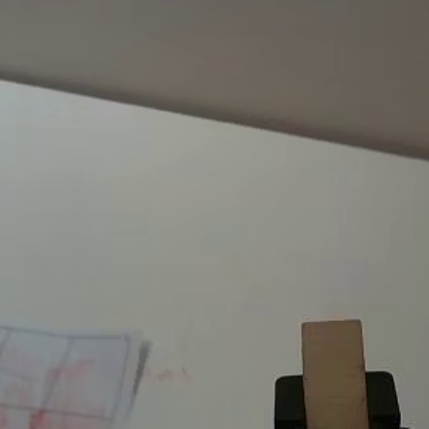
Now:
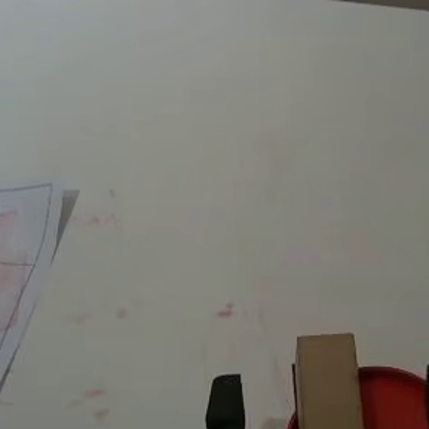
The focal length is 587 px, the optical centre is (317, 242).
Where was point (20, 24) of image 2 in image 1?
[92, 161]
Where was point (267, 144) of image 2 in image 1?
[328, 301]
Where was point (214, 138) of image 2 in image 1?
[278, 292]
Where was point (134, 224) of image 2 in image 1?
[204, 379]
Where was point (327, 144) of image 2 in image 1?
[383, 304]
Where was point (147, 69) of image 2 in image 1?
[213, 215]
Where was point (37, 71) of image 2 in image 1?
[109, 211]
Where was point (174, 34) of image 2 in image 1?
[237, 181]
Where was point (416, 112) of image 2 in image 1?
out of view
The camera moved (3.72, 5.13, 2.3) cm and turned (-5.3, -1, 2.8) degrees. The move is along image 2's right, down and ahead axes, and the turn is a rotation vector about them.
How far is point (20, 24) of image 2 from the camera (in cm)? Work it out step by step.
In image 1: (92, 161)
Lens distortion: small
With the camera's turn undone = (92, 161) rotated by (5.3, 1, -2.8) degrees = (95, 117)
Disparity in y = 117 - 24 = 93 px
Pixels from centre = 117 - 242 = -125 px
Depth = (focal length × move down - pixels from centre × move ahead) / disparity = (587 × 5.13 - (-125) × 2.3) / 93 = (3011.31 - (-287.5)) / 93 = 3298.81 / 93 = 35.5 cm
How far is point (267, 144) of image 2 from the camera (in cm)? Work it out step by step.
In image 1: (328, 301)
Lens distortion: small
With the camera's turn undone = (328, 301) rotated by (5.3, 1, -2.8) degrees = (340, 246)
Disparity in y = 246 - 144 = 102 px
Pixels from centre = 246 - 242 = 4 px
Depth = (focal length × move down - pixels from centre × move ahead) / disparity = (587 × 5.13 - 4 × 2.3) / 102 = (3011.31 - 9.2) / 102 = 3002.11 / 102 = 29.4 cm
